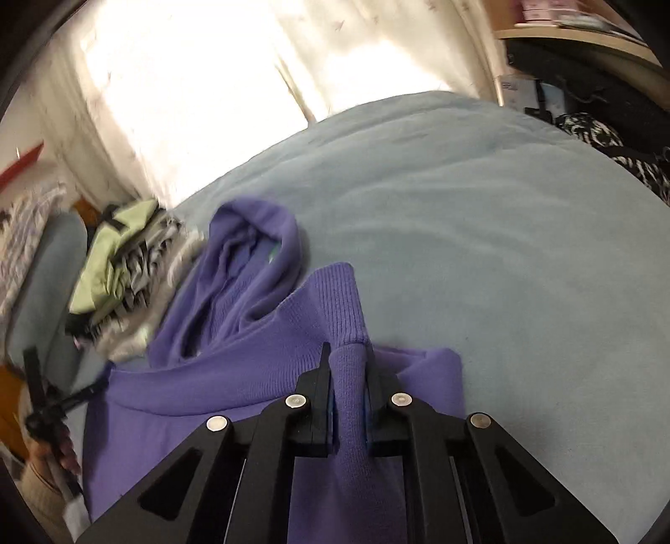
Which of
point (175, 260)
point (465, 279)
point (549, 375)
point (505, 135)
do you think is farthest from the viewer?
point (175, 260)

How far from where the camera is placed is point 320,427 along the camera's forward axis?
0.237ft

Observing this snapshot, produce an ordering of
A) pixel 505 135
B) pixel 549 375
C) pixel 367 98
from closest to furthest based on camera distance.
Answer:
pixel 549 375 → pixel 505 135 → pixel 367 98

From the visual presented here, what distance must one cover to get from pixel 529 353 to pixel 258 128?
4.989ft

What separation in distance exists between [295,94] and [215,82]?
475mm

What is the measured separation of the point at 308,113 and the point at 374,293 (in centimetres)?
132.7

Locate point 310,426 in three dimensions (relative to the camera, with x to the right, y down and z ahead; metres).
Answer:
(-0.010, 0.046, 0.073)

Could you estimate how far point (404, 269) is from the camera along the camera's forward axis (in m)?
0.24

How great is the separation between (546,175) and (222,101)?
1.50m

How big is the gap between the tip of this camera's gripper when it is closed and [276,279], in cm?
16.6

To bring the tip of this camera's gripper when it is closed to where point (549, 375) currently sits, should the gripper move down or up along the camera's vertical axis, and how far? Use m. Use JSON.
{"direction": "down", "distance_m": 0.028}

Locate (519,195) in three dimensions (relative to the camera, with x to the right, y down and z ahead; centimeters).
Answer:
(21.4, -10.6, 24.0)

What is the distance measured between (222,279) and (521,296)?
36.4 centimetres

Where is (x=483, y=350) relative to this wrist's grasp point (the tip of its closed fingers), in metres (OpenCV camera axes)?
(0.101, 0.011, 0.030)

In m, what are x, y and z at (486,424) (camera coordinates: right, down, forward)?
(0.047, 0.045, 0.063)

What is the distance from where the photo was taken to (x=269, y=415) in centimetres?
7.2

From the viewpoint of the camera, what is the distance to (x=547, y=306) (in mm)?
155

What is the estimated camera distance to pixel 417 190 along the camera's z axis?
0.31m

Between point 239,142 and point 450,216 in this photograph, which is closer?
point 450,216

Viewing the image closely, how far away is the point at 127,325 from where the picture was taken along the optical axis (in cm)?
35.4

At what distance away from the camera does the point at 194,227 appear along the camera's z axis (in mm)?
547

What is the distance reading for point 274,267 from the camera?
0.27 m

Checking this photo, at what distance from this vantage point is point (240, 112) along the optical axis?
1105 millimetres

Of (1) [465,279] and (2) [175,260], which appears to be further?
(2) [175,260]

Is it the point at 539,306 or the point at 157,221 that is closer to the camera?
the point at 539,306

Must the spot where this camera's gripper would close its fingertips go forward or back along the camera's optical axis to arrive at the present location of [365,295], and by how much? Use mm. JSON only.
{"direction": "forward", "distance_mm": 105}

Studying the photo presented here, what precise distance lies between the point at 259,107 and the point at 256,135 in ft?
0.56
